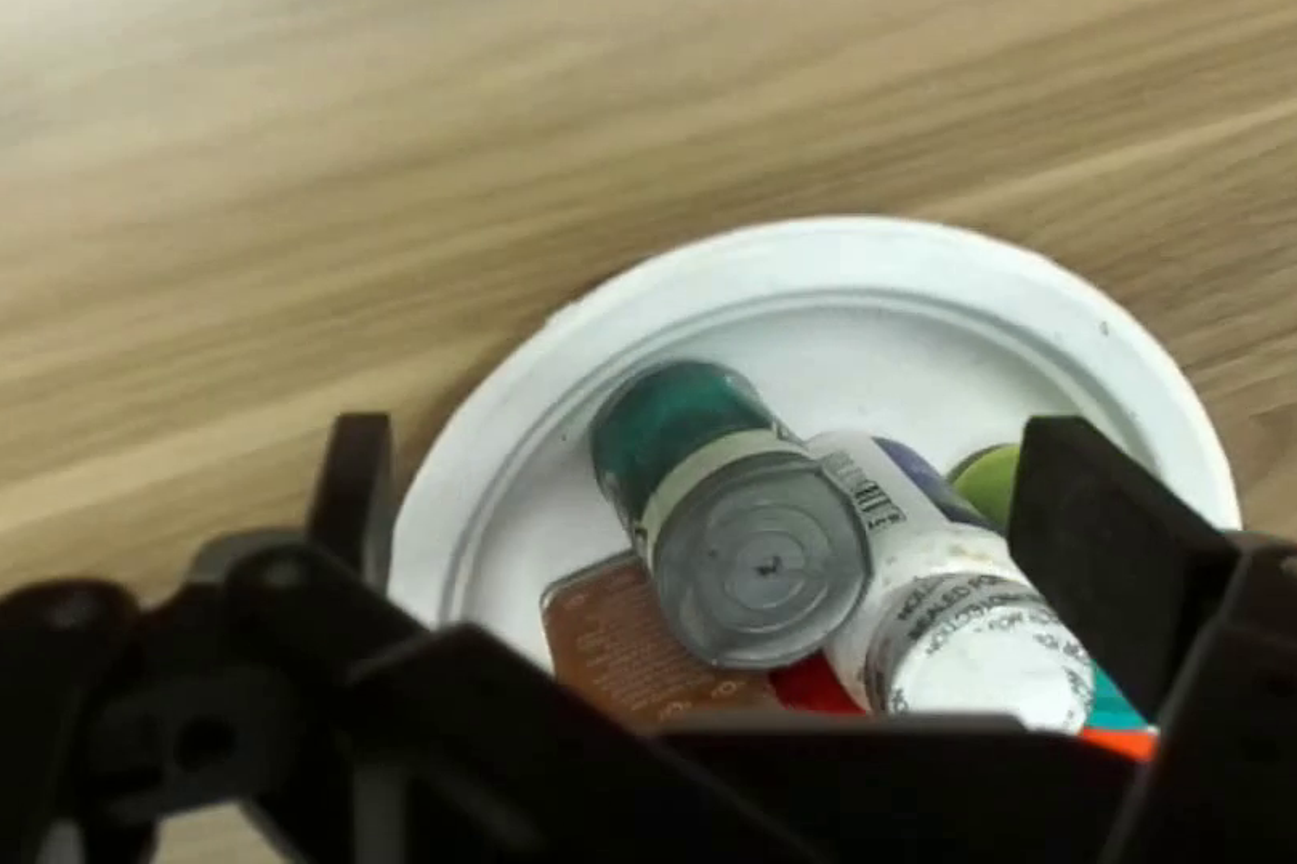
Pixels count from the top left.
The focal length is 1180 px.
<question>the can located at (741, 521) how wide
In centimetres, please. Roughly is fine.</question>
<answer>About 4 cm.</answer>
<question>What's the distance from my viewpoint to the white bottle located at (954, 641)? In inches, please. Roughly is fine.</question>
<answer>8 in.</answer>
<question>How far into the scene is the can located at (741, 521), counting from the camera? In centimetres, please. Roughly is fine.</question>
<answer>I'd say 21 cm.</answer>
